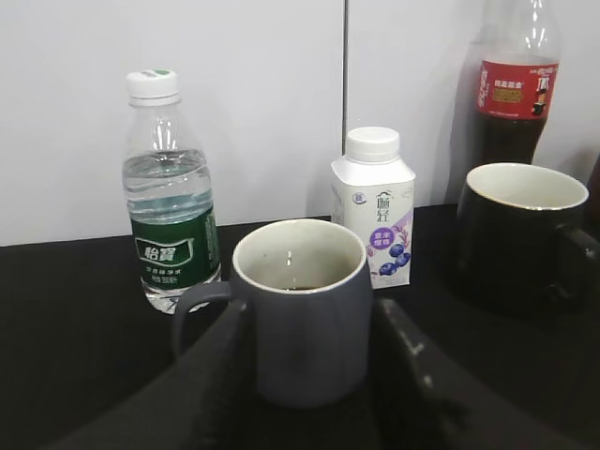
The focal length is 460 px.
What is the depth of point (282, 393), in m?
0.259
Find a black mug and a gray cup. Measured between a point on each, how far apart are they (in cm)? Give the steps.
Black mug: at (526, 258), depth ~ 31.3 cm
Gray cup: at (301, 269), depth ~ 31.0 cm
Gap in the image plane ~ 15.2 cm
Depth gap = 31.3 - 31.0 = 0.3 cm
Straight-line distance = sqrt(gap in the image plane**2 + depth gap**2) = sqrt(15.2**2 + 0.3**2) = 15.2 cm
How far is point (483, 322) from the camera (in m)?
0.324
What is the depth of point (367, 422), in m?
0.253
